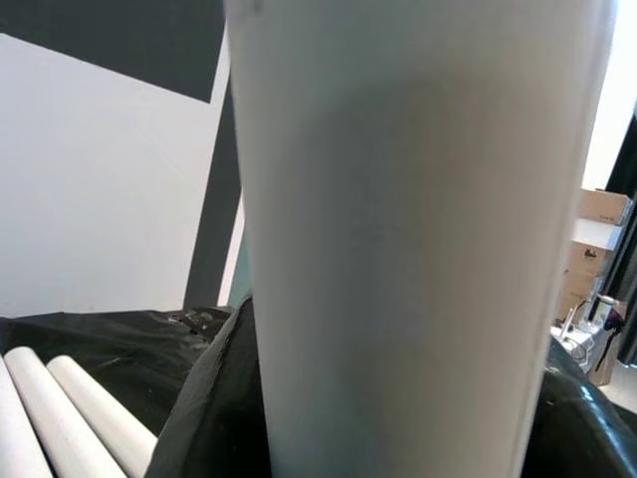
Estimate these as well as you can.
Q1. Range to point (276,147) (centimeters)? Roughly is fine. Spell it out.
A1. five centimetres

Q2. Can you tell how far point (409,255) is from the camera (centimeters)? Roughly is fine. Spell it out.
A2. five centimetres

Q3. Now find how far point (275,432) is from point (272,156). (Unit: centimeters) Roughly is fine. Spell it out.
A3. four centimetres

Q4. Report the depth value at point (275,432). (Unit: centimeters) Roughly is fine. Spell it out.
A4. six centimetres

